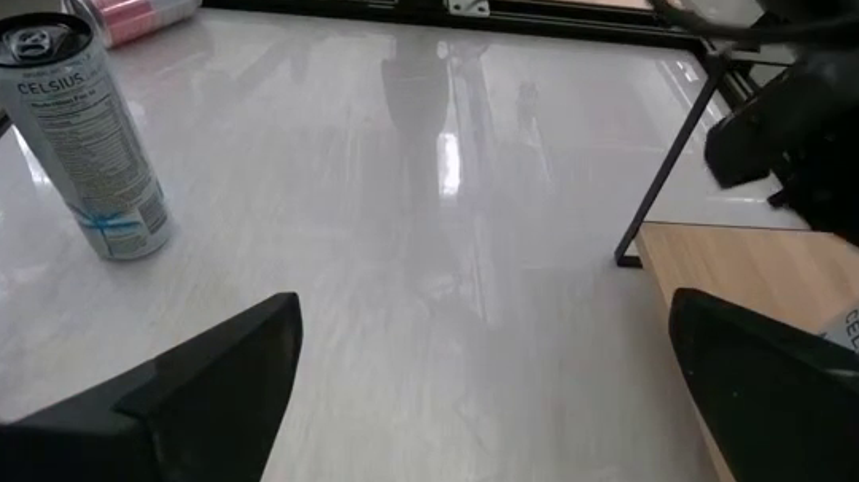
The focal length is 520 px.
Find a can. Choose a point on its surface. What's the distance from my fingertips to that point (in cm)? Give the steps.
Where the fingertips would meet: pixel (490, 327), depth ≈ 10.9 cm
Can: pixel (42, 54), depth ≈ 26.1 cm
Ahead = object depth − fingertip depth = 26.1 − 10.9 = 15.2 cm
Right of the fingertips ≈ -21.4 cm
Down from the fingertips ≈ -11.3 cm
Distance = √(ahead² + right² + down²) = √(15.2² + (-21.4)² + (-11.3)²) = 28.6 cm
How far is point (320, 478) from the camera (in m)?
0.291
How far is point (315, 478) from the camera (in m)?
0.291
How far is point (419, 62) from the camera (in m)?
0.601
